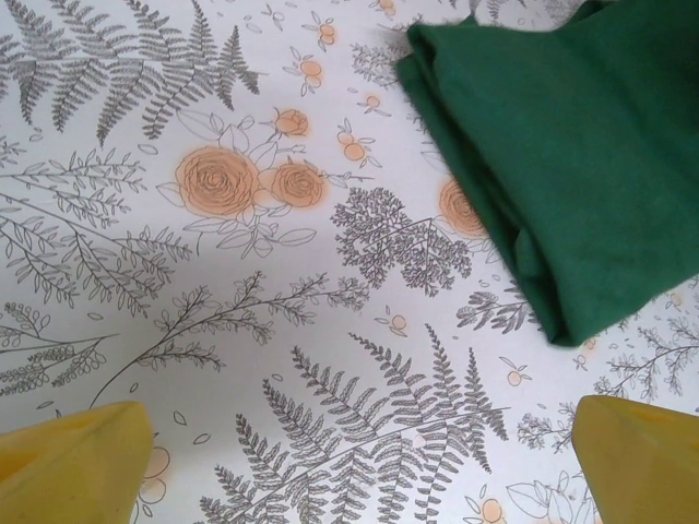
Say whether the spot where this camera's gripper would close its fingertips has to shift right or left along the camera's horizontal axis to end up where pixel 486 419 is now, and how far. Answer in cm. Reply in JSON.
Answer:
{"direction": "right", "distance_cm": 6.7}

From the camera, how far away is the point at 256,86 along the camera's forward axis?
0.791 ft

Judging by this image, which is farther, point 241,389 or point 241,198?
point 241,198

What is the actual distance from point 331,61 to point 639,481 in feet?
0.860

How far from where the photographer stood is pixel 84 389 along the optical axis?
0.539 ft

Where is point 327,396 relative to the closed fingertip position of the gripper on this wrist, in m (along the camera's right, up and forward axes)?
(-0.014, -0.027, 0.101)

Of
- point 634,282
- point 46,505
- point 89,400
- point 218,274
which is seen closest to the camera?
point 46,505

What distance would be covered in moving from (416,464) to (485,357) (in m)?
0.068

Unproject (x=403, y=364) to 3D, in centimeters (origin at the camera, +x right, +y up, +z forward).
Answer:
(2.5, -5.1, 21.3)

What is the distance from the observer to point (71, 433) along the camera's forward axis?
0.246 feet

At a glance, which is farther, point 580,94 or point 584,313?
point 580,94

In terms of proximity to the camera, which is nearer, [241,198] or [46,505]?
[46,505]

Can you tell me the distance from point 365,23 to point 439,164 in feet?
0.375

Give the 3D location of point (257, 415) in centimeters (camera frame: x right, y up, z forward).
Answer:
(-4.1, -6.6, 18.2)

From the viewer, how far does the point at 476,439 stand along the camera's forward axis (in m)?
0.212

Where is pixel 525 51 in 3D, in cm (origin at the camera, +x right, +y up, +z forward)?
(12.5, 15.3, 30.6)

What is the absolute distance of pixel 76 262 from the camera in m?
0.179

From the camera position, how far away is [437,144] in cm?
27.1

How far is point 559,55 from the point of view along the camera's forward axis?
0.324 m

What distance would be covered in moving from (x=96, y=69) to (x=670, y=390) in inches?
14.92

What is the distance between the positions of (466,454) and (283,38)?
25.8 cm

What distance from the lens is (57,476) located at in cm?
6.6

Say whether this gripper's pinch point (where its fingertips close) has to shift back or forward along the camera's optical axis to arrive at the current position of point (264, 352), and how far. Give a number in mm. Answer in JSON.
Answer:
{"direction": "forward", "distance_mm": 98}

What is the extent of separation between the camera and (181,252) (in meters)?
0.195

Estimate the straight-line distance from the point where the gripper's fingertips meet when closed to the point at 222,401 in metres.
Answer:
0.106

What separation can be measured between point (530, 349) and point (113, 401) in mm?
210

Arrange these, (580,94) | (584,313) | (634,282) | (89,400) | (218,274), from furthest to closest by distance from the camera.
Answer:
(580,94) → (634,282) → (584,313) → (218,274) → (89,400)
